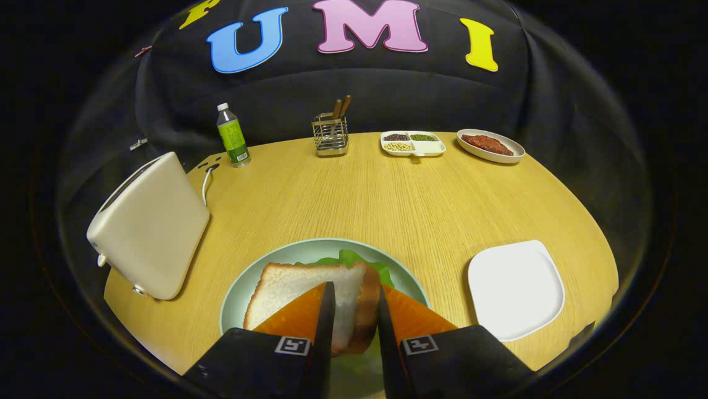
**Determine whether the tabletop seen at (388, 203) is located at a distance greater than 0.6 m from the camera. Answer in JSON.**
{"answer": false}

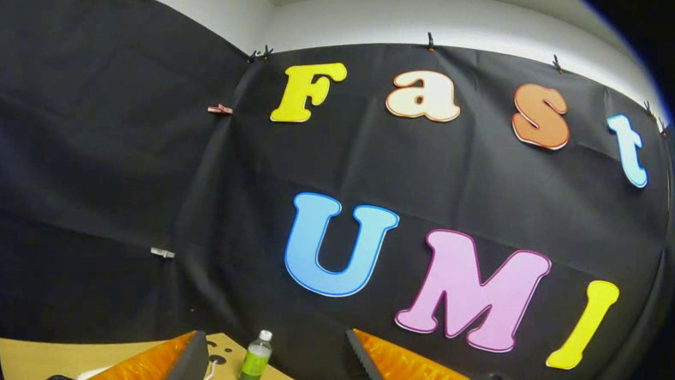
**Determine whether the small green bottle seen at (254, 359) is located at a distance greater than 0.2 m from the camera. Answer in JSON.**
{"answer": true}

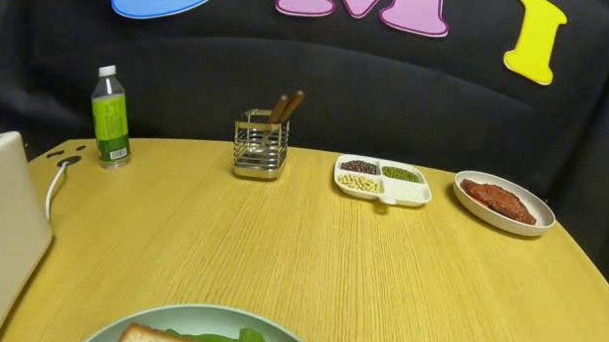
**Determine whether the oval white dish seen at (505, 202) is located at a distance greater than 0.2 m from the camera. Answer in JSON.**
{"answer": true}

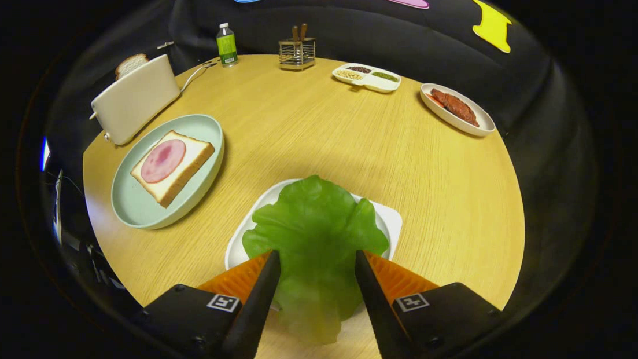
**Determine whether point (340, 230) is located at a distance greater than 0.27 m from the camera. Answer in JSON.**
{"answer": false}

